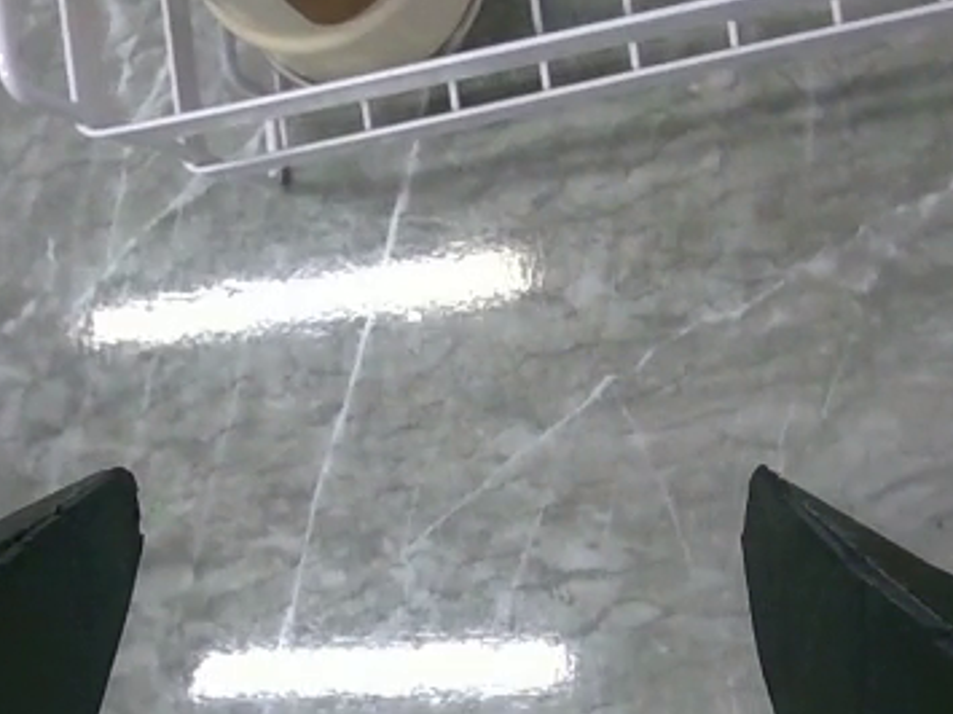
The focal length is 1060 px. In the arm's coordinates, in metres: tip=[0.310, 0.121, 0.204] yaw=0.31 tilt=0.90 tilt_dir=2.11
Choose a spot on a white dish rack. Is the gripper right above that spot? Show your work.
White dish rack: pixel (264, 108)
Where the gripper would land: (633, 423)
Error right in the image ≈ -0.082 m
Error up in the image ≈ 0.086 m
Image right, in the arm's axes = (cos(yaw), sin(yaw)) = (cos(0.31), sin(0.31)) = (0.952, 0.305)
Image up, in the arm's axes = (-sin(yaw), cos(yaw)) = (-0.305, 0.952)
Move = error right × image right + error up × image up = -0.082 × (0.952, 0.305) + 0.086 × (-0.305, 0.952) = (-0.104, 0.057) m
Goal = tip + move = (0.310, 0.121) + (-0.104, 0.057) = (0.206, 0.178) m
Length of the move = √((-0.104)² + 0.057²) = 0.119 m
Lined up (within 0.02 m)? 0.119 ≥ 0.02, so no
